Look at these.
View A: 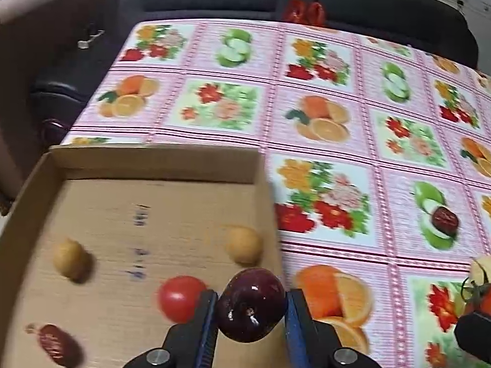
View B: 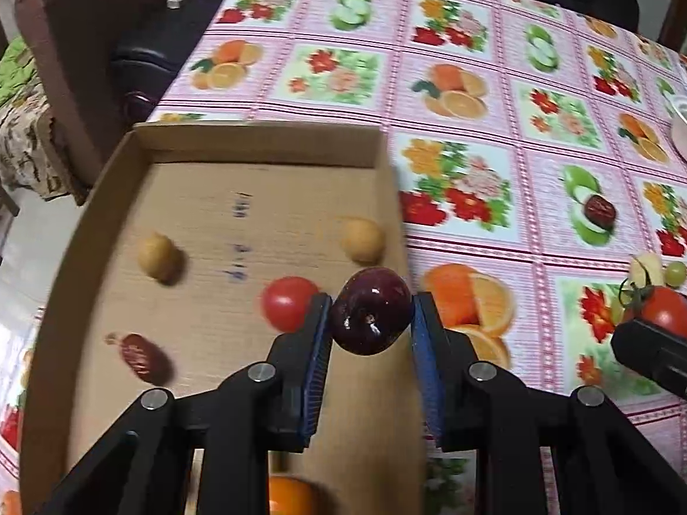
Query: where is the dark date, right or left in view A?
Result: left
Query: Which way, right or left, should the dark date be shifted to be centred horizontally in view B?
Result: right
